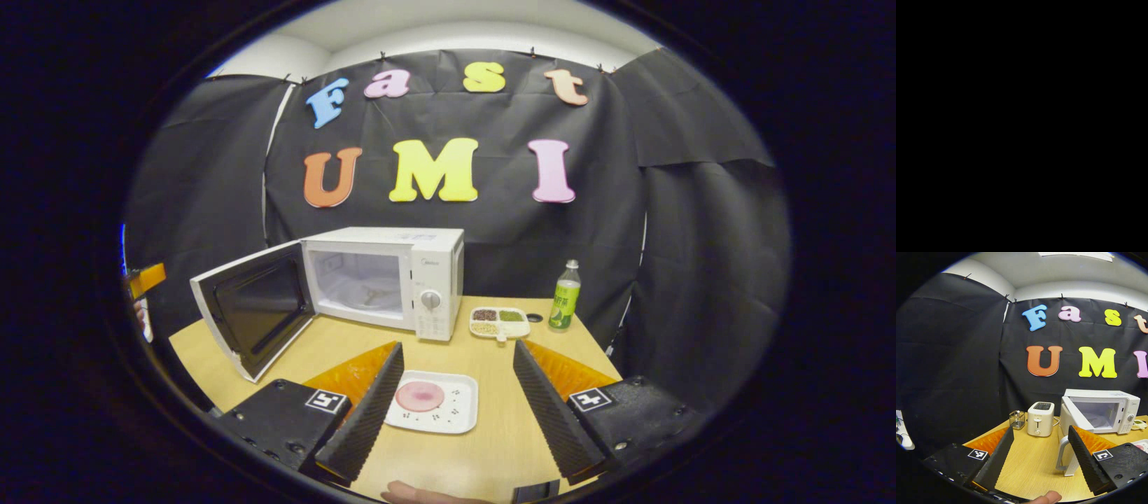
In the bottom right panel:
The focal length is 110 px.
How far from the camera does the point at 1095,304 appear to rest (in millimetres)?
691

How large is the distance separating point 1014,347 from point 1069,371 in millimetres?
506

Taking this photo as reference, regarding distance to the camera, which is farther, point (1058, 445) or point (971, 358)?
point (971, 358)

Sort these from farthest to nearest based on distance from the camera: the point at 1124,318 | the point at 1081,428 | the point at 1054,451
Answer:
the point at 1124,318
the point at 1054,451
the point at 1081,428

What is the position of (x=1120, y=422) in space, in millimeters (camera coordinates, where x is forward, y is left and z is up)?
(337, -456, -247)

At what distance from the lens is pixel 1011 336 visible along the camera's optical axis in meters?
0.938

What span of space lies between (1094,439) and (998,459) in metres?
0.101

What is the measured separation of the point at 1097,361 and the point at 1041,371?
47.0cm

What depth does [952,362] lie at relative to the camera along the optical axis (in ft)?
2.095

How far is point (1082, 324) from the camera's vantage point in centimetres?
76.2

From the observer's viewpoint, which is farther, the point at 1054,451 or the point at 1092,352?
the point at 1092,352

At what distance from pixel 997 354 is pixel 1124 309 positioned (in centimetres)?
139.2

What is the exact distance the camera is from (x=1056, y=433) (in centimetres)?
49.2

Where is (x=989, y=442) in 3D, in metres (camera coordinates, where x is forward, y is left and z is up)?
(0.096, 0.039, -0.076)

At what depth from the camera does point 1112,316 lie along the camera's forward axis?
639 millimetres

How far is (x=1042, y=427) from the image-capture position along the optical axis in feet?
1.506

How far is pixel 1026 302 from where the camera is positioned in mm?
955

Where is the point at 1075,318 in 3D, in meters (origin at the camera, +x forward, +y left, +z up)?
(0.794, -0.449, 0.620)

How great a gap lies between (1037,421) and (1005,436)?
375mm

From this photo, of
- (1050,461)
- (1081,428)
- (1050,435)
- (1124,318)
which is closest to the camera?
(1081,428)

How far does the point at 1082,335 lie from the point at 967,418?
1.158m

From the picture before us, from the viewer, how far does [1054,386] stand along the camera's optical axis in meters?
0.837
